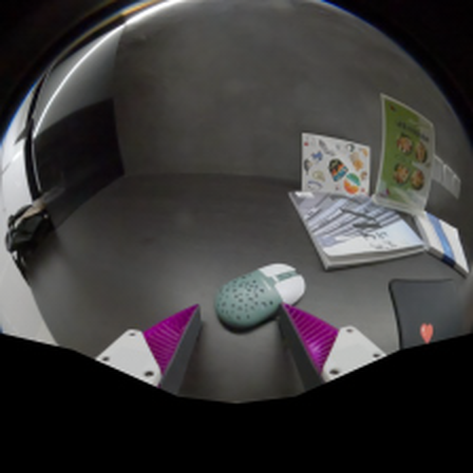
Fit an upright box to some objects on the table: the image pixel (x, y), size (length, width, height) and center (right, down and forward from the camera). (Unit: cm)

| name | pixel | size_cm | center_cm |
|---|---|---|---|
| green and white computer mouse | [250, 300] | [10.0, 4.8, 3.9] | [2.8, 6.6, 19.0] |

